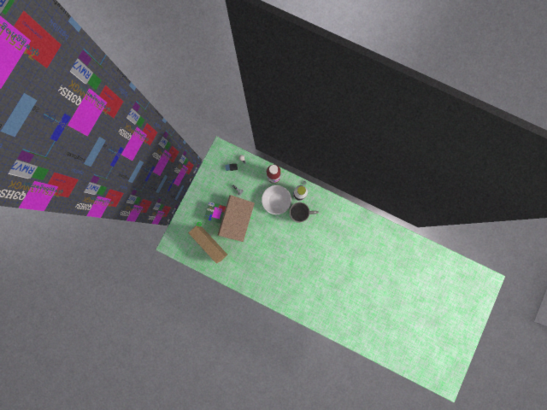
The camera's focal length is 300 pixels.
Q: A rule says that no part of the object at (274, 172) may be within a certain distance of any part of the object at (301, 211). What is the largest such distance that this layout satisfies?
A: 4.3 in
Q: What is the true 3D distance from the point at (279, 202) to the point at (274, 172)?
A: 6.2 in
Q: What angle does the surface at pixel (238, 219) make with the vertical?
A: 60 deg
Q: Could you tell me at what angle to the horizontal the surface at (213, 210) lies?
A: 0 deg
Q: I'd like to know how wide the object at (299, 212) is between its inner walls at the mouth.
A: 2.7 in
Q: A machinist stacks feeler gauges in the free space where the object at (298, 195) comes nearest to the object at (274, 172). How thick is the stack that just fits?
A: 2.8 in
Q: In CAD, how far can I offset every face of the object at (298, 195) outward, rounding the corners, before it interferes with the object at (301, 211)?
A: 0.5 in
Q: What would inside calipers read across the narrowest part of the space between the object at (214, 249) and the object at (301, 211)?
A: 10.8 in
